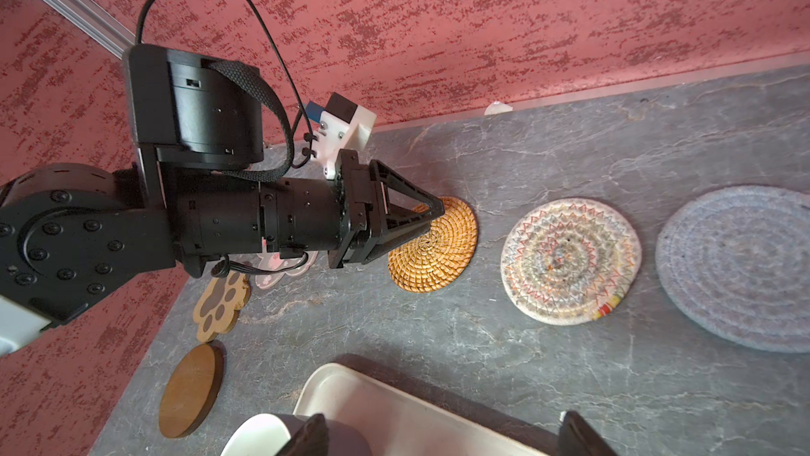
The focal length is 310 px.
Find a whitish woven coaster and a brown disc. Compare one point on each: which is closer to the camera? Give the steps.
Whitish woven coaster: at (570, 261), depth ≈ 25.4 cm
Brown disc: at (194, 383), depth ≈ 41.4 cm
Compare the depths: 25.4 < 41.4
Answer: whitish woven coaster
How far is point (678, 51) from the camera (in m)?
0.288
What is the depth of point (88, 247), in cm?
16.4
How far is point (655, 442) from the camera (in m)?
0.190
